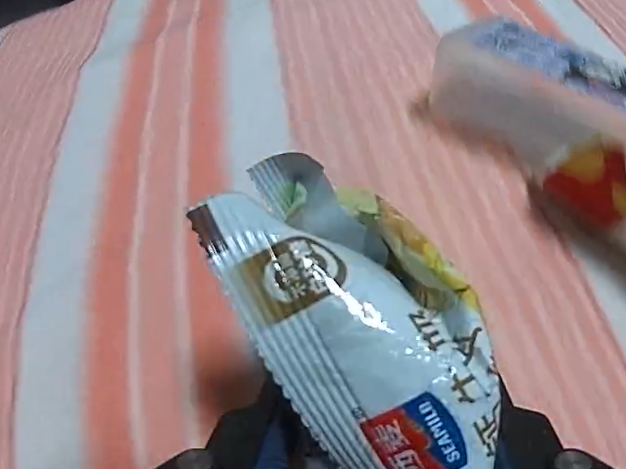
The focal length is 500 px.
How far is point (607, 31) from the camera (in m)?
0.27
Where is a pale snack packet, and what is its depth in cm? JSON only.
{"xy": [365, 327], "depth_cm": 8.3}
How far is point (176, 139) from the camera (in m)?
0.20
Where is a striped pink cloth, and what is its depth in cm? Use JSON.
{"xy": [14, 313], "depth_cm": 14.3}
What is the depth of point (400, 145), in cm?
19.7
